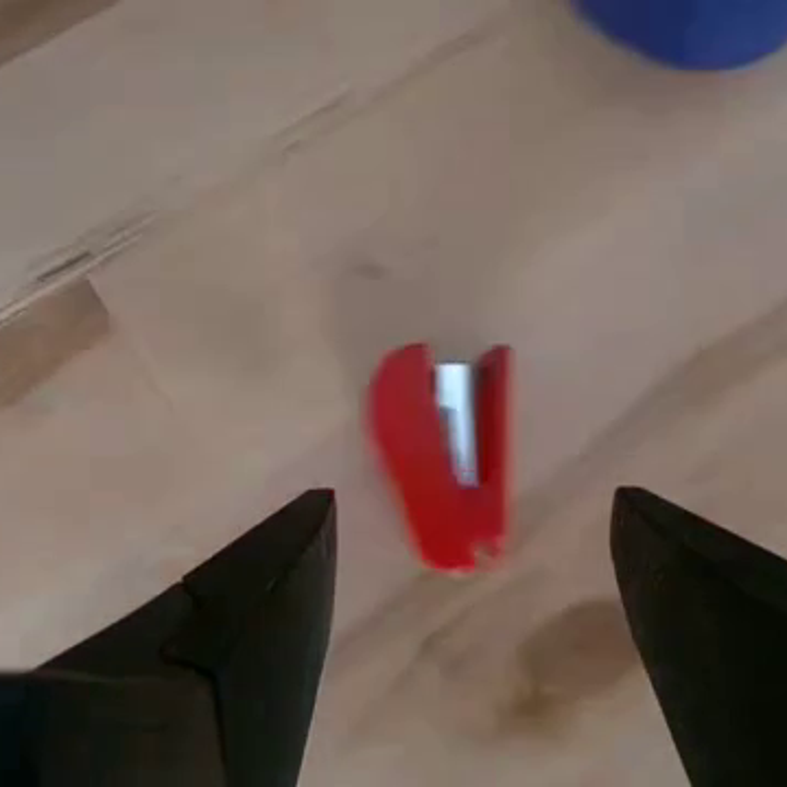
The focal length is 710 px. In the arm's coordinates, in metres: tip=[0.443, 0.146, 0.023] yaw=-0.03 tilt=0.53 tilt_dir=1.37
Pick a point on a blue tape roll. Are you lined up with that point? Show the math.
Blue tape roll: at (698, 33)
Going straight down, the gripper lands at: (469, 512)
Error right in the image ≈ 0.045 m
Error up in the image ≈ 0.093 m
Image right, in the arm's axes = (cos(yaw), sin(yaw)) = (cos(-0.03), sin(-0.03)) = (1.000, -0.030)
Image up, in the arm's axes = (-sin(yaw), cos(yaw)) = (0.030, 1.000)
Move = error right × image right + error up × image up = 0.045 × (1.000, -0.030) + 0.093 × (0.030, 1.000) = (0.048, 0.092) m
New position = tip + move = (0.443, 0.146) + (0.048, 0.092) = (0.491, 0.238) m
Distance to move = √(0.048² + 0.092²) = 0.104 m
Lined up (within 0.02 m)? 0.104 ≥ 0.02, so no
